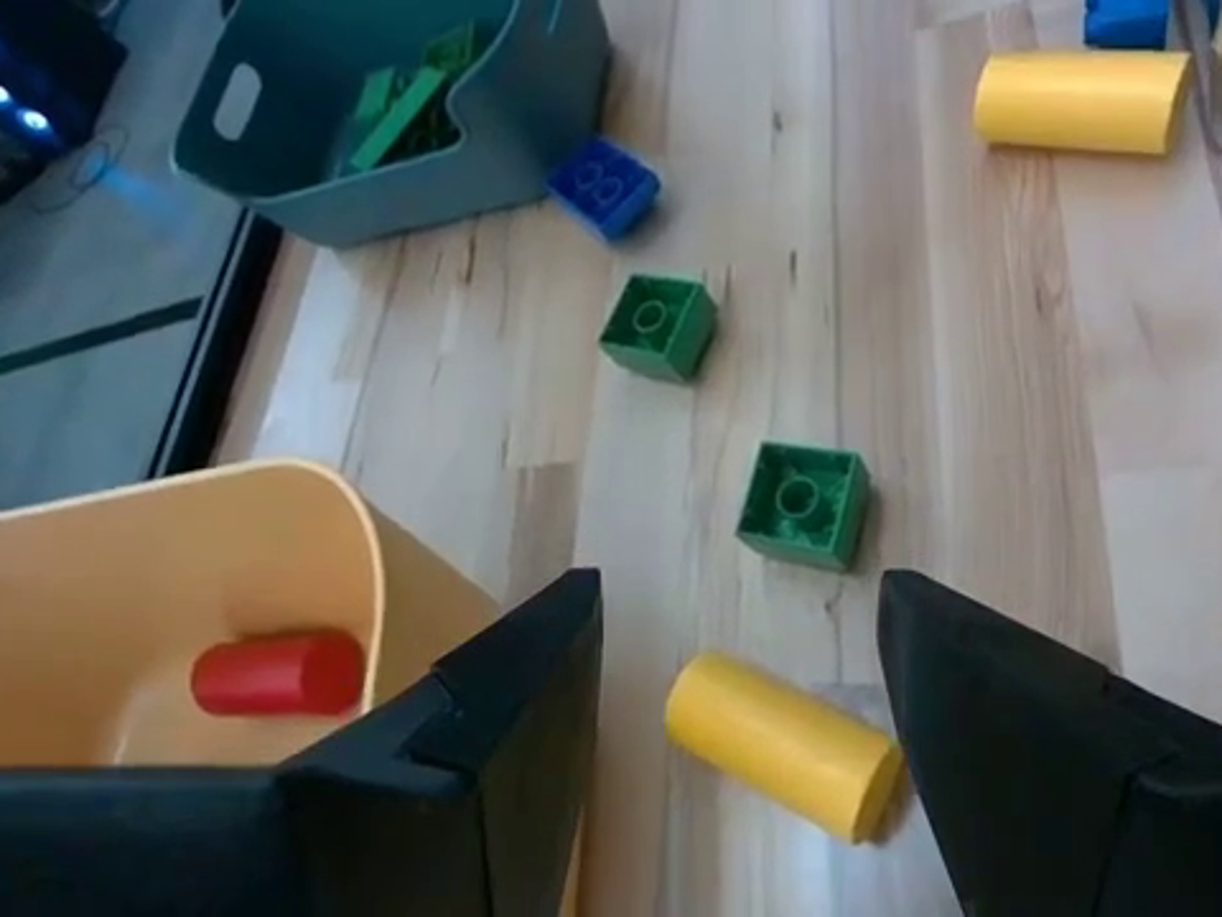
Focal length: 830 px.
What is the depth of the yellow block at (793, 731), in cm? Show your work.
Real span ≈ 3.1 cm
Edges: (758, 794), (814, 694)
Apparent span = √((814 - 758)² + (794 - 694)²) = 115 px
Distance = focal length · real span / apparent span = 830 · 3.1 / 115 = 22.4 cm
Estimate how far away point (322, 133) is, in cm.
47.0
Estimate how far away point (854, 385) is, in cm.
28.5
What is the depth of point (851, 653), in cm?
24.9
